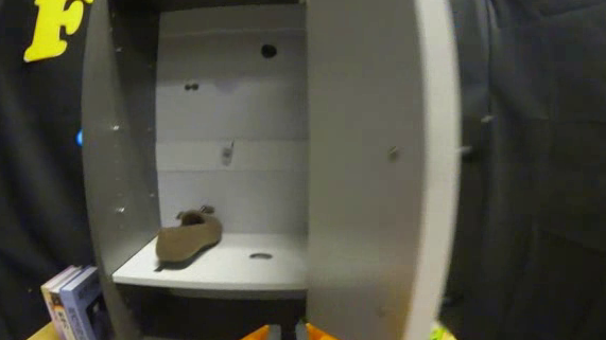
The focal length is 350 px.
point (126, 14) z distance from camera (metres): 0.53
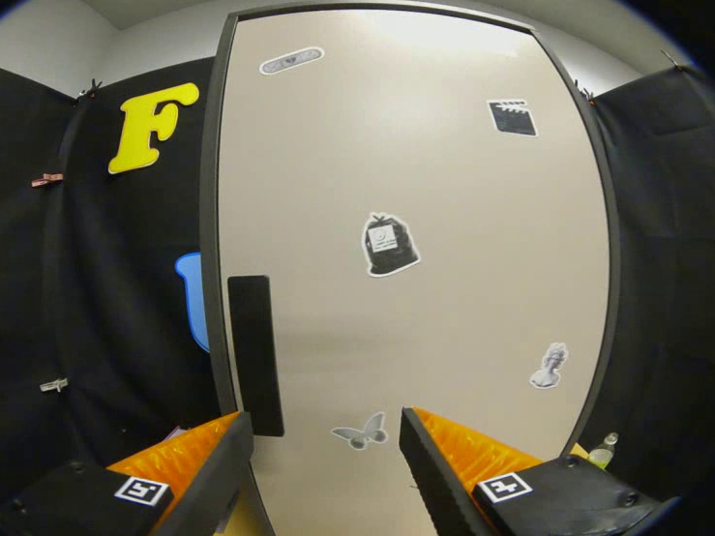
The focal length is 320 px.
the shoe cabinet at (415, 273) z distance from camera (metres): 0.24
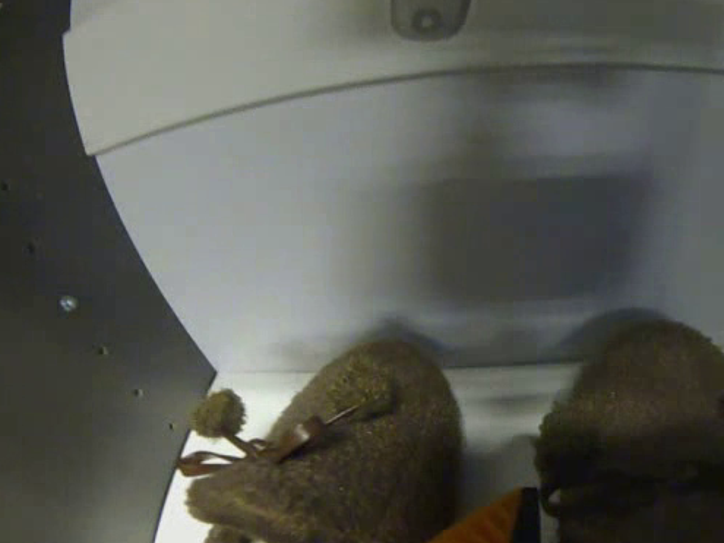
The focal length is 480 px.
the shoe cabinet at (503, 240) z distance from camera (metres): 0.18
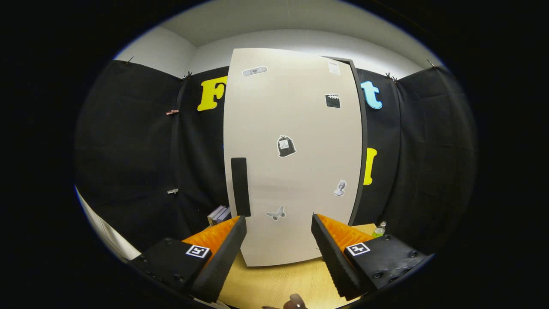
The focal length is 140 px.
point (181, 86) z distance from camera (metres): 0.87
